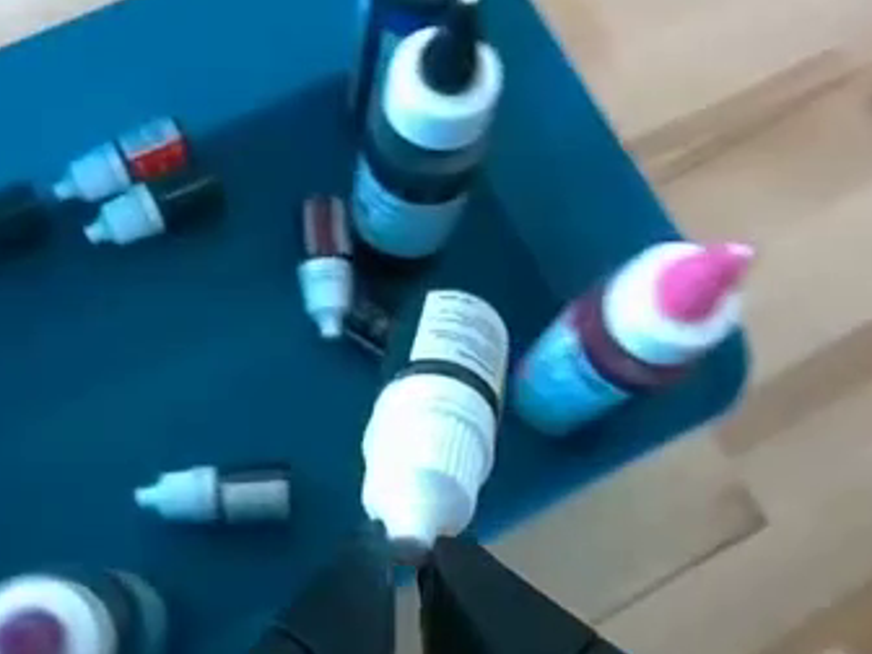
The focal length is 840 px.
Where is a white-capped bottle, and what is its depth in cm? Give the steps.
Location: (445, 76)
Opposite edges: (374, 112), (483, 143)
Apparent size = sqrt((483 - 374)^2 + (143 - 112)^2) = 113 px
Physical size ≈ 3.1 cm
Distance from the camera = focal length * physical size / apparent size = 840 * 3.1 / 113 = 23.0 cm
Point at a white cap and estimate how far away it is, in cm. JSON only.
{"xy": [40, 595], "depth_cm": 18.0}
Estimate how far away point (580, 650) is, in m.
0.072
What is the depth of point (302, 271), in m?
0.286
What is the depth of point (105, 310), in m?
0.293
